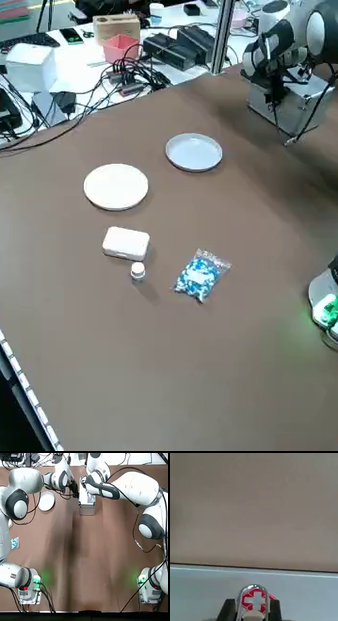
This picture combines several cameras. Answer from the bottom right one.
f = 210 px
Q1. What's the camera's distance to the chrome latch seen at (254, 597)? Give it in cm.
A1. 18.1 cm

Q2. Distance from camera to the spot at pixel (219, 462): does it exceed 9 cm? Write 1 for yes and 0 for no.
A2. 1

Q3. what's the real distance the chrome latch seen at (254, 597) to the spot at pixel (241, 507)
Give it in cm.
A3. 8.4 cm

